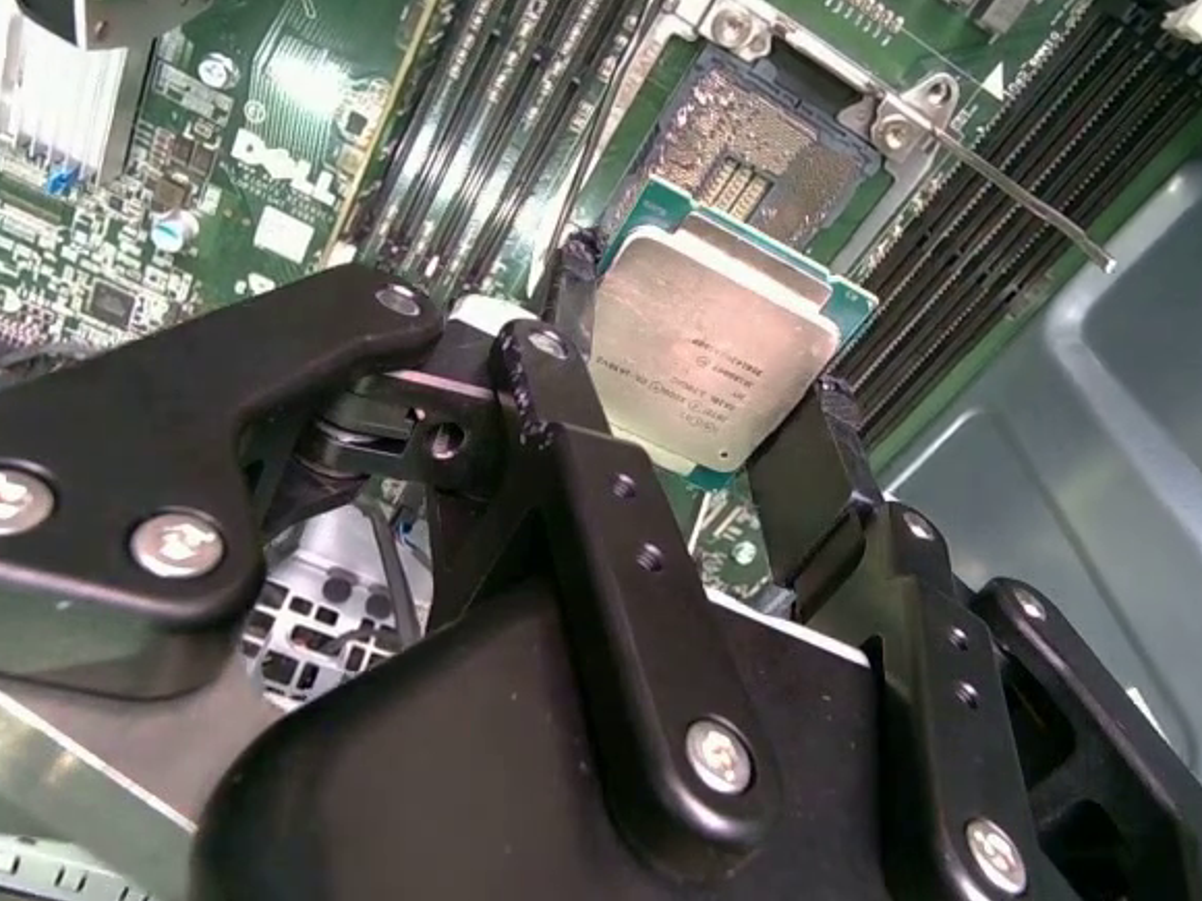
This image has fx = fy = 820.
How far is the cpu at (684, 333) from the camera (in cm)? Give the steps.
Real size ≈ 4.3 cm
Edge pixels: (597, 285), (800, 397)
Apparent size = √((800 − 597)² + (397 − 285)²) = 232 px
Distance from the camera = focal length × real size / apparent size = 820 × 4.3 / 232 = 15.2 cm
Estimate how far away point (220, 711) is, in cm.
6.2
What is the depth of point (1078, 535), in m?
0.18
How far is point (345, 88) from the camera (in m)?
0.19
